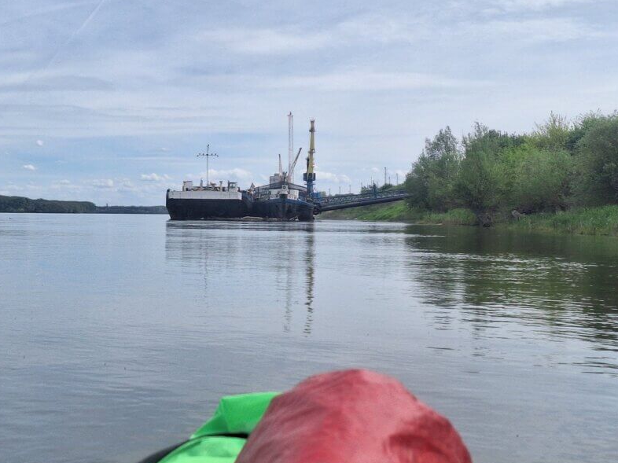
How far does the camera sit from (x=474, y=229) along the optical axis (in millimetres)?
59139

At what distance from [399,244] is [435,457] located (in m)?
33.4

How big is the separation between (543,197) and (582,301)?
50450mm

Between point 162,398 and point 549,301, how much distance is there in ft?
30.1

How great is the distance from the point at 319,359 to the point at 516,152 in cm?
7311

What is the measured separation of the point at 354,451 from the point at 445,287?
14.9 metres

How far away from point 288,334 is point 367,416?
26.8 ft

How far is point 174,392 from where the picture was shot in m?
7.01

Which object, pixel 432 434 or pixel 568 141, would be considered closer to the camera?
pixel 432 434

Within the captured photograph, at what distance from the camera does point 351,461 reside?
194 centimetres

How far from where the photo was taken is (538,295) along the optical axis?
49.3 ft

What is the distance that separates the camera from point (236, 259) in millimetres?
24247

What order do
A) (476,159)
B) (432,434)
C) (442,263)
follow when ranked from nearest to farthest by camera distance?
(432,434) → (442,263) → (476,159)

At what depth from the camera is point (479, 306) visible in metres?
13.4

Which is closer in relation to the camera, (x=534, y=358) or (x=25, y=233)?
(x=534, y=358)

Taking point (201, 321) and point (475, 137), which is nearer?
point (201, 321)

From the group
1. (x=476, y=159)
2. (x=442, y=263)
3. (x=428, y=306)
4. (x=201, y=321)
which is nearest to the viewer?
(x=201, y=321)

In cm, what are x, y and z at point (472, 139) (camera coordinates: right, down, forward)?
(1591, -899, 7509)

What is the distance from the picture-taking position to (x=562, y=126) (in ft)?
262

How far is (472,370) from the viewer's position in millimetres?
8197

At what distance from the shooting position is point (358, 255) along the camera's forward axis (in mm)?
27568

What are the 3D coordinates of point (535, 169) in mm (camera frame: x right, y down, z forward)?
(18004, -4962, 61577)

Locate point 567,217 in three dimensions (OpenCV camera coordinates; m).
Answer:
(17.87, -0.99, 53.67)
